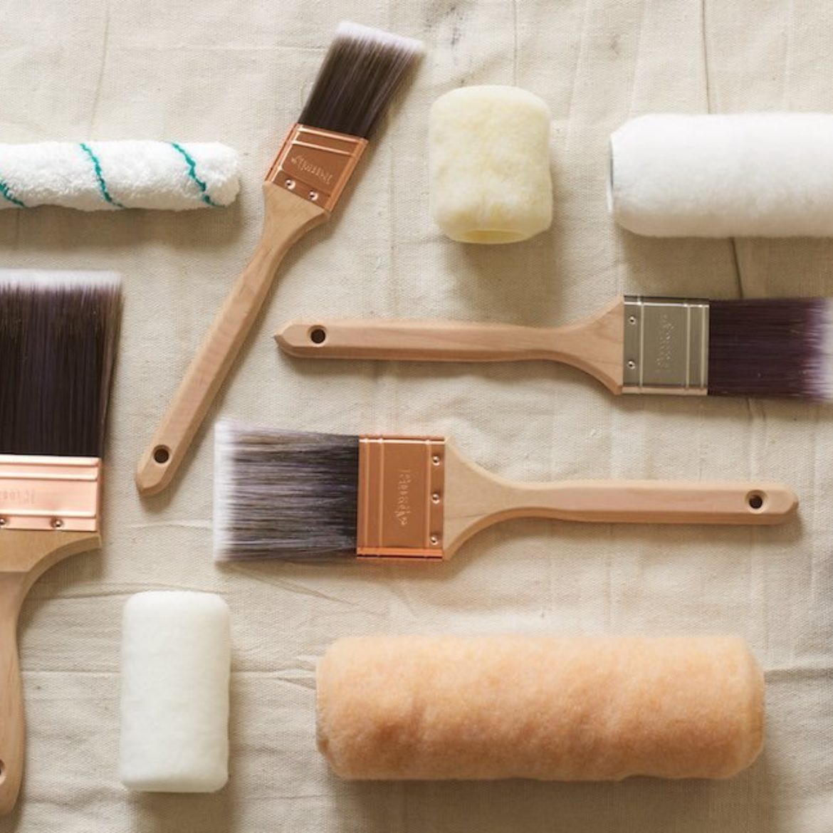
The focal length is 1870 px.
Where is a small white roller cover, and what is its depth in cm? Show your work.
Location: (176, 692)
Edges: (174, 790), (177, 591)
Span in the image = √((177 − 174)² + (790 − 591)²) = 199 px
Real span ≈ 10.2 cm
Depth = focal length × real span ÷ span in the image = 1870 × 10.2 ÷ 199 = 95.8 cm
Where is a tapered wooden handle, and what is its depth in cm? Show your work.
Location: (602, 503)
Edges: (445, 500), (797, 503)
Span in the image = √((797 − 445)² + (503 − 500)²) = 352 px
Real span ≈ 18.6 cm
Depth = focal length × real span ÷ span in the image = 1870 × 18.6 ÷ 352 = 98.8 cm
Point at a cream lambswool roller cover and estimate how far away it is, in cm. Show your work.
Location: (537, 709)
Edges: (317, 705), (760, 705)
Span in the image = 760 − 317 = 443 px
Real span ≈ 22.3 cm
Depth = focal length × real span ÷ span in the image = 1870 × 22.3 ÷ 443 = 94.1 cm
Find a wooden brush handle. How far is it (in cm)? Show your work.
Location: (465, 341)
Edges: (275, 336), (620, 346)
Span in the image = √((620 − 275)² + (346 − 336)²) = 345 px
Real span ≈ 18.4 cm
Depth = focal length × real span ÷ span in the image = 1870 × 18.4 ÷ 345 = 99.7 cm
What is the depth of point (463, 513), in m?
0.984
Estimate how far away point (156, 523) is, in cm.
99.5
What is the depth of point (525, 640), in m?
0.962
